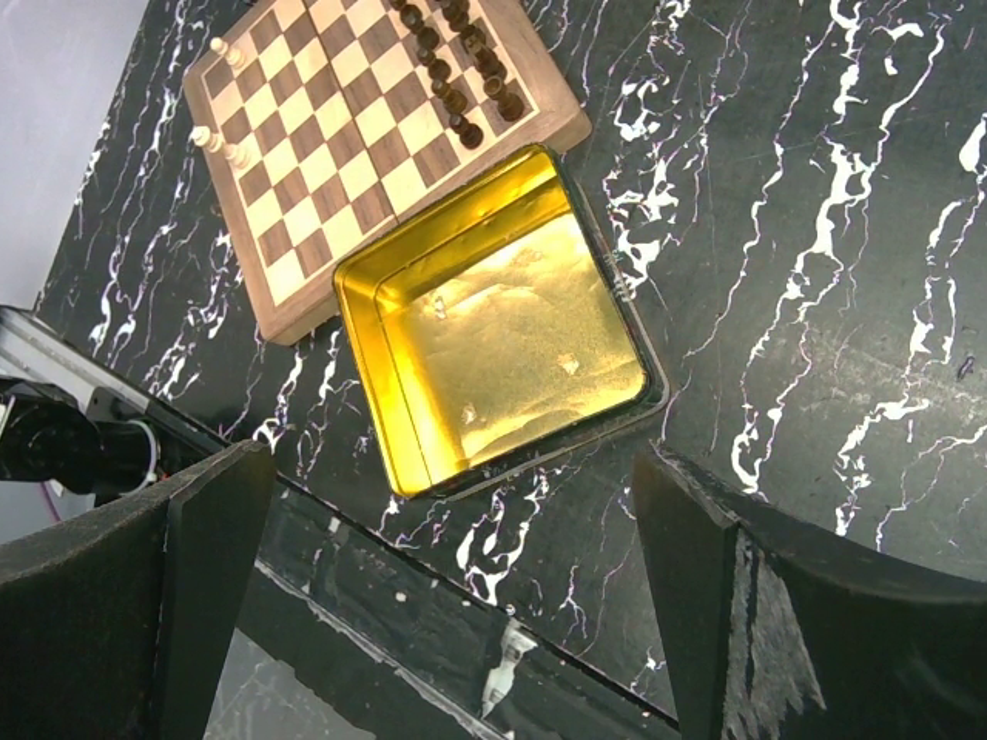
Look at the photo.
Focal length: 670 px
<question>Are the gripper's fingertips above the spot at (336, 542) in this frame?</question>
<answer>yes</answer>
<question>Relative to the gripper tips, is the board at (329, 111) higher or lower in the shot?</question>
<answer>higher</answer>
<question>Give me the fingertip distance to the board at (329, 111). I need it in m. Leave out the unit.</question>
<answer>0.444</answer>
